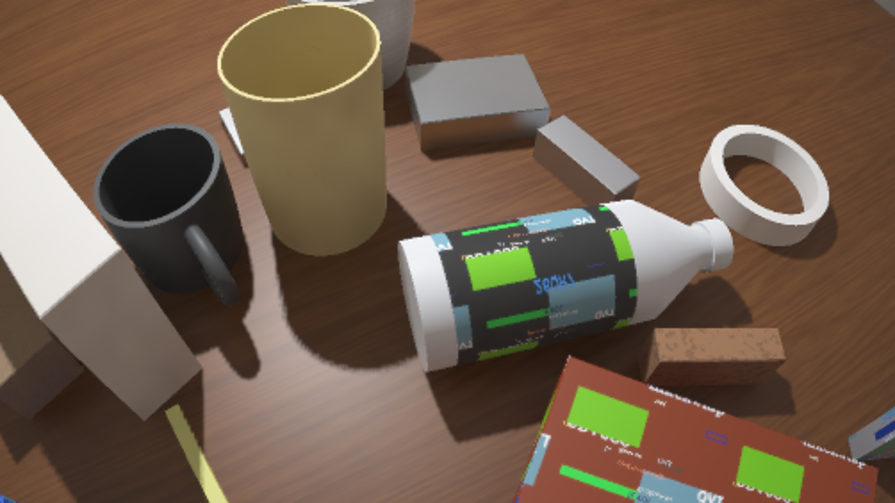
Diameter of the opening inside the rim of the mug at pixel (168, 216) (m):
0.069
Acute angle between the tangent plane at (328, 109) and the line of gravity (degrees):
0
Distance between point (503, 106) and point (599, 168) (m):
0.080
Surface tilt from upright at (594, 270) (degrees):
59
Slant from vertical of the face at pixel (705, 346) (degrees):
90
